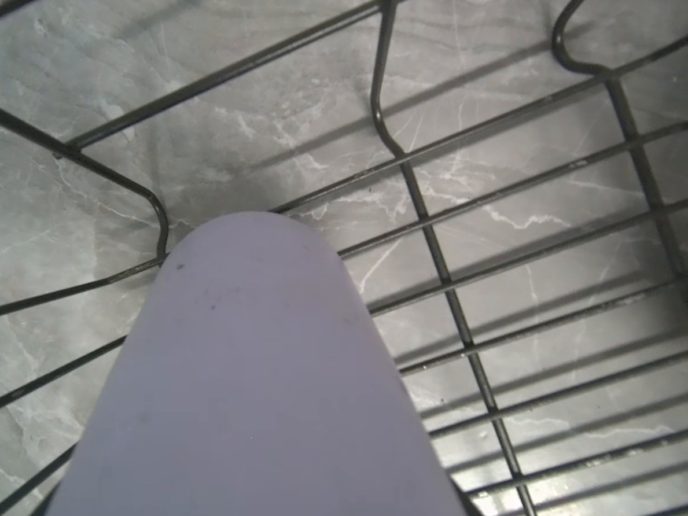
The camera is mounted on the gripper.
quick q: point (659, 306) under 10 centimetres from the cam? no
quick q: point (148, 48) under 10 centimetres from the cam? no
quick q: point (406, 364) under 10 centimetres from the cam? no
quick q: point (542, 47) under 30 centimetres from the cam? yes
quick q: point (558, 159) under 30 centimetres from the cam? yes
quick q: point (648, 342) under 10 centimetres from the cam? no
